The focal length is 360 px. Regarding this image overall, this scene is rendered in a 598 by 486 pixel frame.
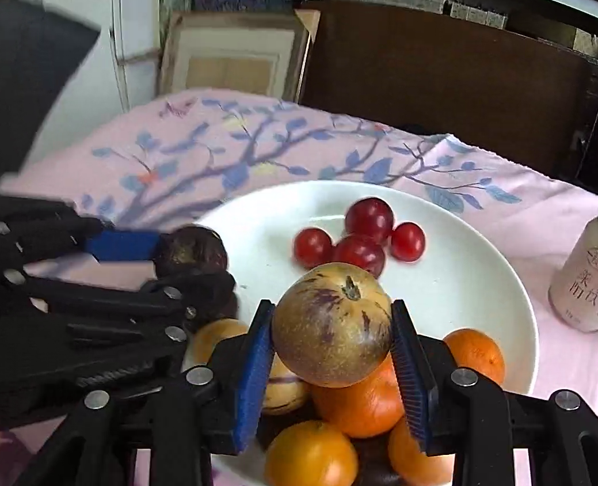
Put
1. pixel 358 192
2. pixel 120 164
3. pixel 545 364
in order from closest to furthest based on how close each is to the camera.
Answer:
pixel 545 364
pixel 358 192
pixel 120 164

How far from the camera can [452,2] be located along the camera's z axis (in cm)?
77.9

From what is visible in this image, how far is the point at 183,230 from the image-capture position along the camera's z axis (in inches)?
7.35

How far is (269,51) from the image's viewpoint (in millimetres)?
1025

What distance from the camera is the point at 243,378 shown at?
0.082 meters

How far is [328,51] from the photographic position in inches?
38.52

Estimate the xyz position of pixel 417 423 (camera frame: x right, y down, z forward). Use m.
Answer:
(0.027, 0.044, 0.074)

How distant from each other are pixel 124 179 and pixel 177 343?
33.5cm

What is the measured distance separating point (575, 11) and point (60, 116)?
1.743m

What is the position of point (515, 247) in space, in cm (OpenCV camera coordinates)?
(20.4, 0.7, 29.2)

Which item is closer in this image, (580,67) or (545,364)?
(545,364)

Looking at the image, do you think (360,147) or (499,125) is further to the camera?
(499,125)

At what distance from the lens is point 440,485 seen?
12.7 centimetres

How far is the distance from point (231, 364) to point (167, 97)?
602 mm

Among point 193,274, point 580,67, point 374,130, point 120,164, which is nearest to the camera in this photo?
point 193,274

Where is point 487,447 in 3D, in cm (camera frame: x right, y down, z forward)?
(3.4, 4.0, 5.2)

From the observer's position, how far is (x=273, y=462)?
0.125m

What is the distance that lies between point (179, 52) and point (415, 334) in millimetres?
1428

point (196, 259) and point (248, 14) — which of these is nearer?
point (196, 259)

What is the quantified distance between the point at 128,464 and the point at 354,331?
70mm

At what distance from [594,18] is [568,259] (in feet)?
3.208

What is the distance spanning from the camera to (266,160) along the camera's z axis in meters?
0.402

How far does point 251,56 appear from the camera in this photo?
106.2 cm
